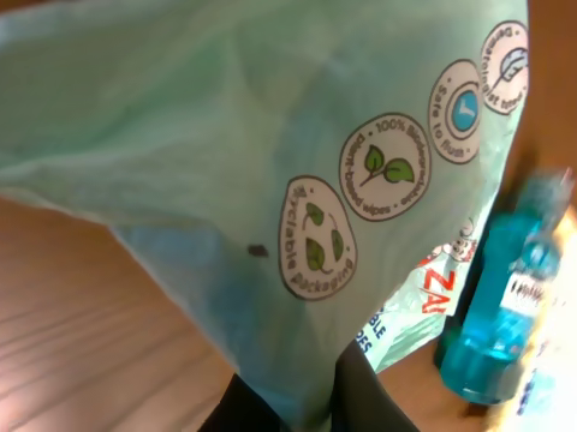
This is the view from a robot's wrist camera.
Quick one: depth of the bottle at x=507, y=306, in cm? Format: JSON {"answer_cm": 27.7}
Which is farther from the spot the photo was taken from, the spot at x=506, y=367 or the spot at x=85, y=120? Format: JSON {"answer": "spot at x=506, y=367"}
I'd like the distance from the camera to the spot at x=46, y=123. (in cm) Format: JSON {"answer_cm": 14.3}
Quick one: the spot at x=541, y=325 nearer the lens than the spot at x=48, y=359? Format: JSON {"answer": false}
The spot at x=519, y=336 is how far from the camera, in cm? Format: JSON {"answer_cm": 28.4}
